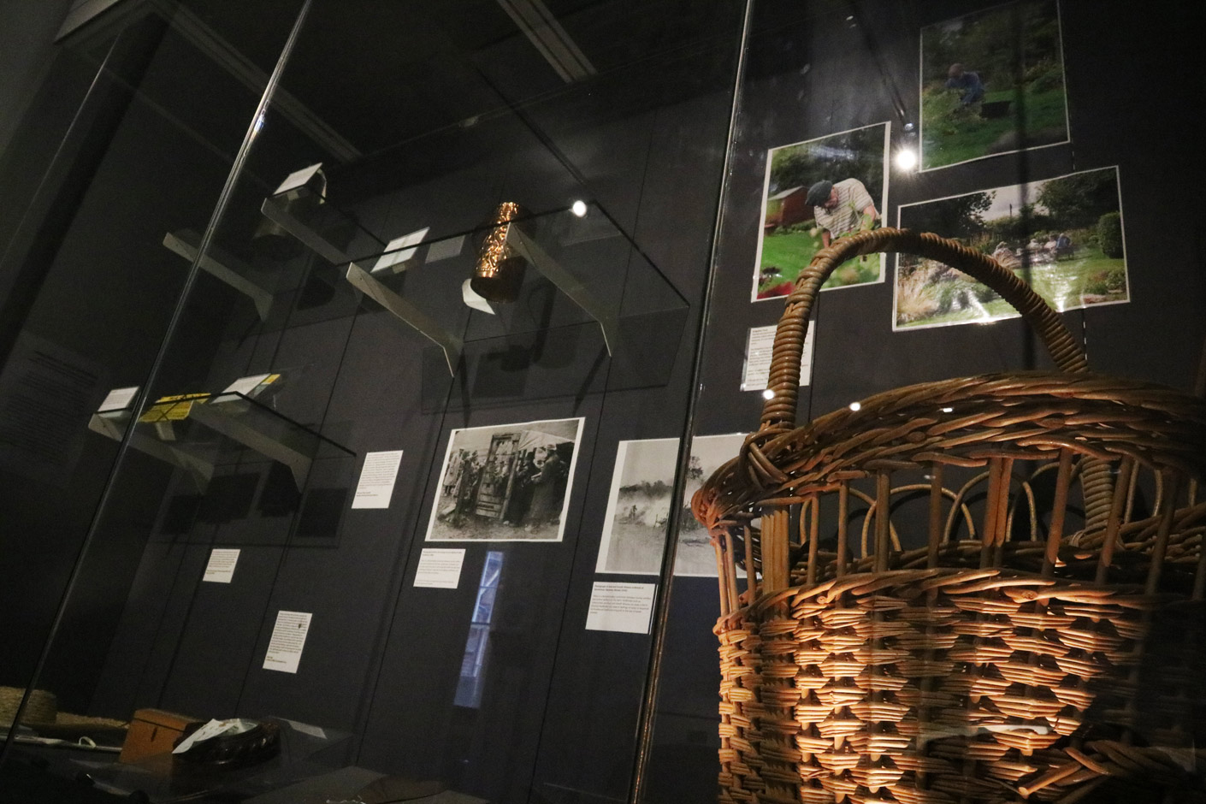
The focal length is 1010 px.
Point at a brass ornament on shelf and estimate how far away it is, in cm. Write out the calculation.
Location: (499, 257)
Edges: (494, 302), (506, 202)
Apparent span = sqrt((506 - 494)^2 + (302 - 202)^2) = 101 px
Real span: about 21.0 cm
Distance = focal length * real span / apparent span = 1010 * 21.0 / 101 = 210.0 cm
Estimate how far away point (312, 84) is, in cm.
298.0
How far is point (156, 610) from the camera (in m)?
2.262
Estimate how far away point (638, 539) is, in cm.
158.0
